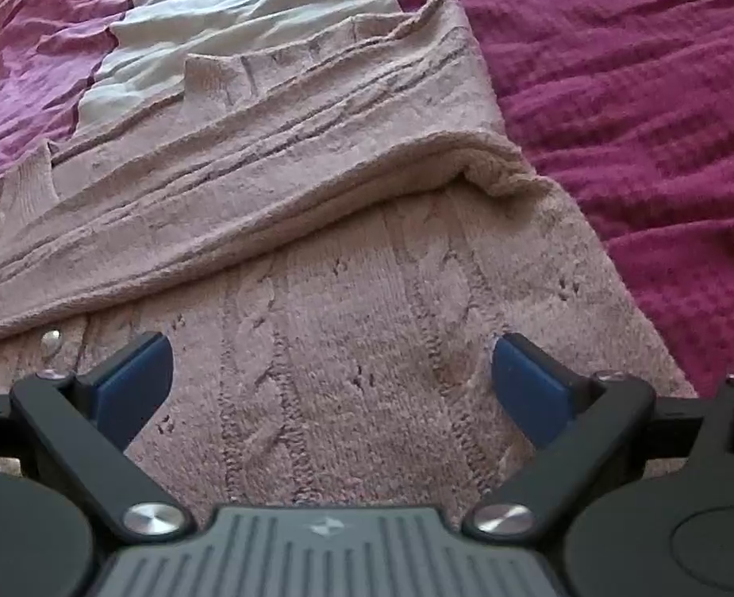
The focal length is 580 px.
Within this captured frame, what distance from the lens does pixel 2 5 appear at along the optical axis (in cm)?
90.5

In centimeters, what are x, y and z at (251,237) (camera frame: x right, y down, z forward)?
(-4.9, -2.5, 24.6)

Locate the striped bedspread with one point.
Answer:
(688, 88)

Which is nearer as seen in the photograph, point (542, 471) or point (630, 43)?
point (542, 471)

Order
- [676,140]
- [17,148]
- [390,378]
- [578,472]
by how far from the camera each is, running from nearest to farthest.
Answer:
[578,472] → [390,378] → [676,140] → [17,148]

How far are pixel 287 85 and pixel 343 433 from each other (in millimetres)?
226

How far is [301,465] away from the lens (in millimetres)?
176

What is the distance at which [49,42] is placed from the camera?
697mm

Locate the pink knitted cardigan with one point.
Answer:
[333,311]

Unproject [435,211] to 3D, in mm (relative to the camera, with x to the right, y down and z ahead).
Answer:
(27, -33, 228)

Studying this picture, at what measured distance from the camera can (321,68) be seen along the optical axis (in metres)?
0.326

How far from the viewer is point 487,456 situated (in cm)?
15.9

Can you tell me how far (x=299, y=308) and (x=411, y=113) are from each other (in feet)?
0.376

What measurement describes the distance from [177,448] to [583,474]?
0.156 m

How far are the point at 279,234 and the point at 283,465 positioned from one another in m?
0.103

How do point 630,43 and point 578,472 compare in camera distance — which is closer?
point 578,472

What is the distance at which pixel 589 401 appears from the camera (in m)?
0.097

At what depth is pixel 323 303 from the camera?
0.216 m

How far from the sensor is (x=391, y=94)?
0.289m
